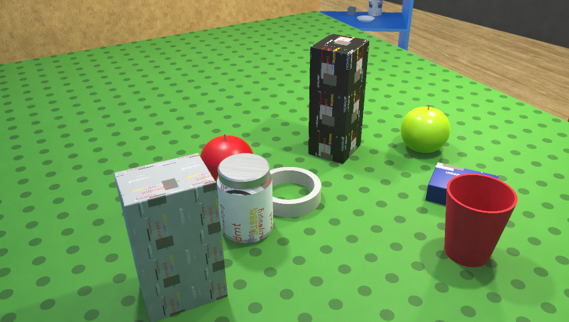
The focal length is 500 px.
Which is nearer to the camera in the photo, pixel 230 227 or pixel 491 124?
pixel 230 227

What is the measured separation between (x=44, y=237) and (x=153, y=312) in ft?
0.763

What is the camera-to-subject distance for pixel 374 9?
102.05 inches

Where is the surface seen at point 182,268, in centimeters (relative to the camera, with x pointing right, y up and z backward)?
(-10.9, -11.5, -53.0)

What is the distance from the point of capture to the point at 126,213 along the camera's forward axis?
1.532 feet

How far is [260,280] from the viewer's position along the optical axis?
0.602 meters

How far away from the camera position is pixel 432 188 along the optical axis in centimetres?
71.9

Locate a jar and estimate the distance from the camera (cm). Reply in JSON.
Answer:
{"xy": [245, 198], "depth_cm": 61.1}

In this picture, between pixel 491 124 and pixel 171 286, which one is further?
pixel 491 124

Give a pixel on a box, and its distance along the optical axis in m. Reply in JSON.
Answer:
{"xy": [174, 234], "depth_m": 0.503}

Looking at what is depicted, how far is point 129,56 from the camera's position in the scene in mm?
1262

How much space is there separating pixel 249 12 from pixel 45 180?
0.888 metres

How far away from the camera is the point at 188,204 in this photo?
0.492 m

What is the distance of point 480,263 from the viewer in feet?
2.016

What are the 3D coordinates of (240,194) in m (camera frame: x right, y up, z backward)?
(-0.054, -0.042, -0.609)

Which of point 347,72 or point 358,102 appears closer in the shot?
point 347,72

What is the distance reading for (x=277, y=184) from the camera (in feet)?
2.534

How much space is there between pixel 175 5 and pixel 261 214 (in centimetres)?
92.5

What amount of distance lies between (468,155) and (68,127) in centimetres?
73.0
